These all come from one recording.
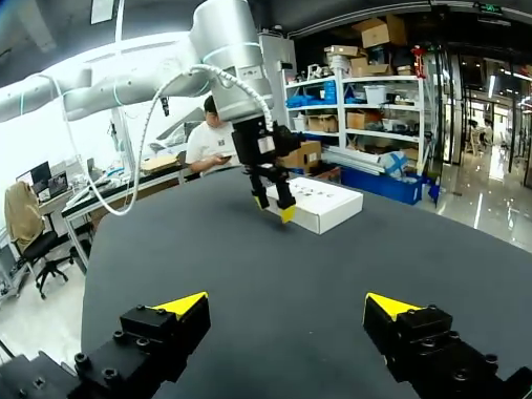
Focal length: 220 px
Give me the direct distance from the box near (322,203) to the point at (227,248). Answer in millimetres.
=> 203
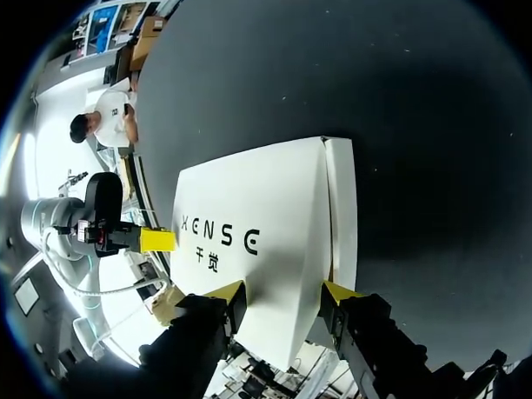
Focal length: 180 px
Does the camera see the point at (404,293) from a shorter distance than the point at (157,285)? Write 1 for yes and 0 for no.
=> 1
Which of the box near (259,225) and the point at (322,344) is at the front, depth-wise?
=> box near (259,225)
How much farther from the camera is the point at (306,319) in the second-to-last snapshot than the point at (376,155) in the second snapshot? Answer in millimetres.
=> 127
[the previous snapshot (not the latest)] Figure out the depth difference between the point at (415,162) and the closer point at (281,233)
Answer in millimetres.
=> 1757
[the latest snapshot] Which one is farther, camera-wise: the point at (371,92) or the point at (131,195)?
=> point at (131,195)
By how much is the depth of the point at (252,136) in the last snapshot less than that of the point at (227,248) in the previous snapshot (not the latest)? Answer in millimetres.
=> 229
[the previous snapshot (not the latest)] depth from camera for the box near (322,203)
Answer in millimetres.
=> 431
